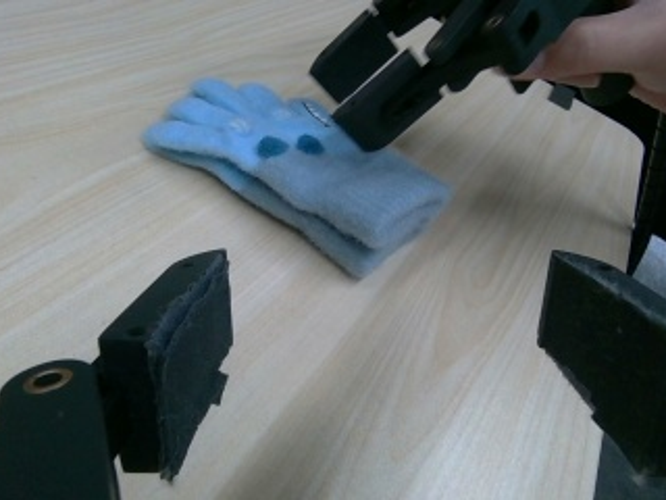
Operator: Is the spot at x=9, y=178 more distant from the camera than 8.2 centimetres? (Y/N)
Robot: Y.
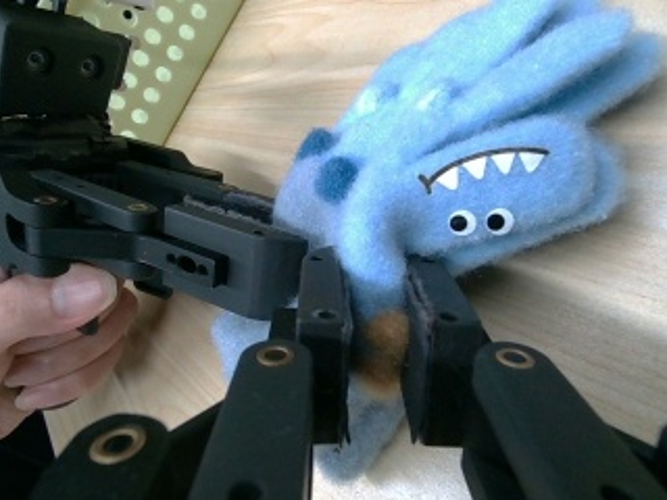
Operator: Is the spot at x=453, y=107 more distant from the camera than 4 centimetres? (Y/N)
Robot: Y.
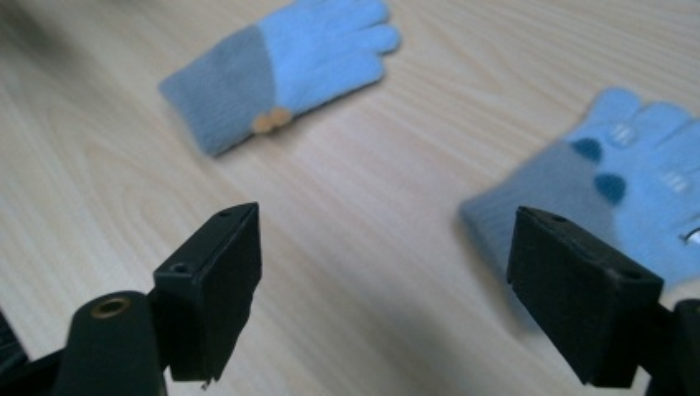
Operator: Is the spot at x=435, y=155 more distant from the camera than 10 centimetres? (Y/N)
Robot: Y.
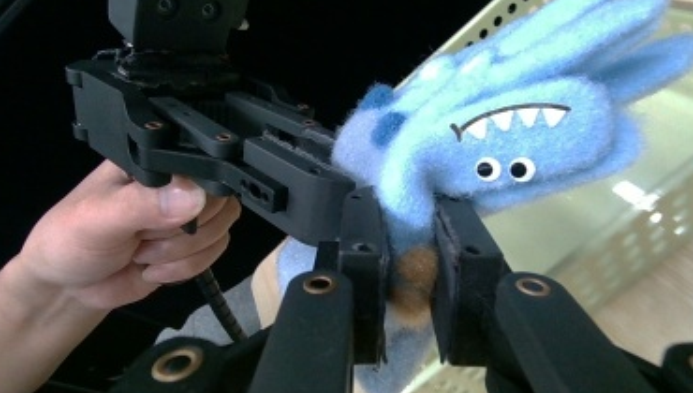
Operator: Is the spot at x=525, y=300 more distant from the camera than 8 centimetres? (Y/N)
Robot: N.
